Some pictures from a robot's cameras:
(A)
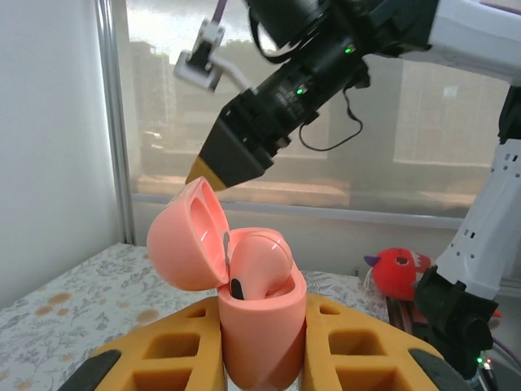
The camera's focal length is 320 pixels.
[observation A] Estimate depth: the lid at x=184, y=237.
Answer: 65 mm.
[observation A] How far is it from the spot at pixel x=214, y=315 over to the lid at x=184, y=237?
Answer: 27 mm.
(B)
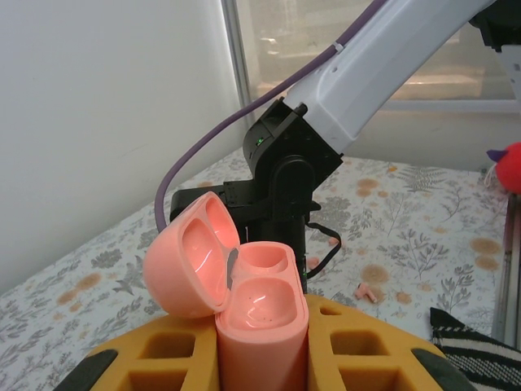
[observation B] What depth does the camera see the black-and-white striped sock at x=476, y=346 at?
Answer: 342 mm.
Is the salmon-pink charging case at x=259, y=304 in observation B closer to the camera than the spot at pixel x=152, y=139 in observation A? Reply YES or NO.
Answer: YES.
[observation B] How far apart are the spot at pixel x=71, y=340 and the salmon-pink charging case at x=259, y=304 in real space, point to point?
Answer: 498 mm.
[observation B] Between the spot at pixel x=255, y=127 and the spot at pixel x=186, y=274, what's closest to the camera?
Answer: The spot at pixel x=186, y=274.
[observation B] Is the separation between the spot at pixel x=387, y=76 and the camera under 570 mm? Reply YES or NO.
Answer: YES.
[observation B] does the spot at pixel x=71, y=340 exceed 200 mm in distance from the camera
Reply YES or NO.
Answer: YES.
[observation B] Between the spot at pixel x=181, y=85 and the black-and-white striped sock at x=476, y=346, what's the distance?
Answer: 813 mm.
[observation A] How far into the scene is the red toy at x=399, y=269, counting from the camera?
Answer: 597 mm.
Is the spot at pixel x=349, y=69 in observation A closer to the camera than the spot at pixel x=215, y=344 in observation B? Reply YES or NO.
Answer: NO.
